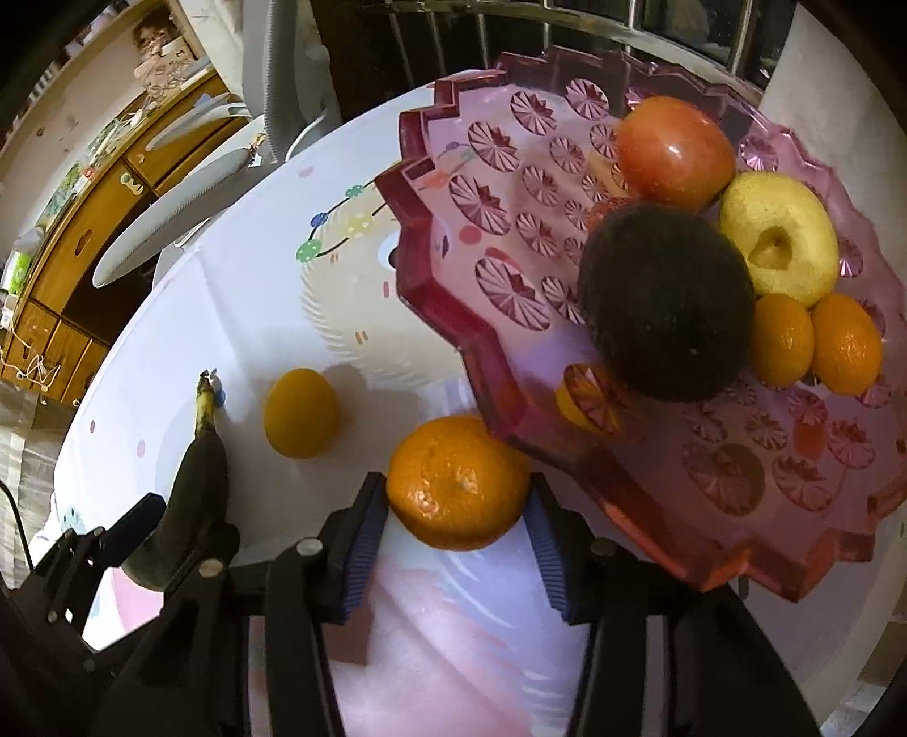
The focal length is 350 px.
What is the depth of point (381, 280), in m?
0.166
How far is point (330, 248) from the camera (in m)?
0.179
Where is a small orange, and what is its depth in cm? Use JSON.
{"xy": [300, 410], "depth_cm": 12.4}
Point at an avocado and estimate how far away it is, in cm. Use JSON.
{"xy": [663, 300], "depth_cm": 7.0}
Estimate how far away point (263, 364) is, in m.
0.162
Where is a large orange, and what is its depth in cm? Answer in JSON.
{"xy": [459, 482], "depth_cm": 9.7}
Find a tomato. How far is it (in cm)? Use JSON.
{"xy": [674, 151], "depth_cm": 10.2}
